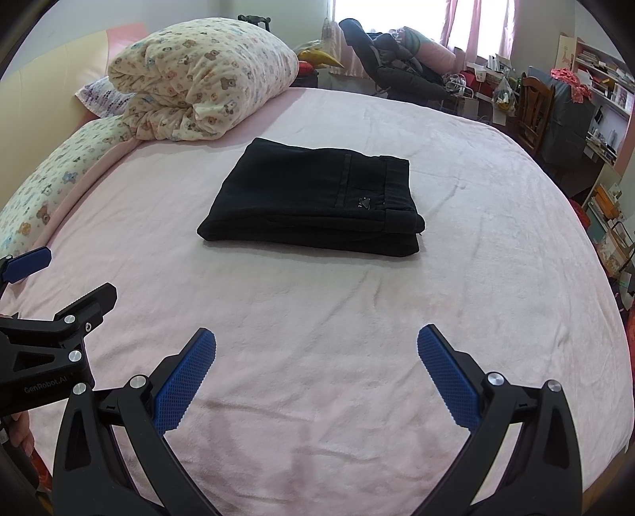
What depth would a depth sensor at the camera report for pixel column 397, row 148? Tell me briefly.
The depth is 556 mm.

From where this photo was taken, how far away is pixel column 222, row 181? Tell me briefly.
It's about 432 mm away.

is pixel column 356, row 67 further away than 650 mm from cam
Yes

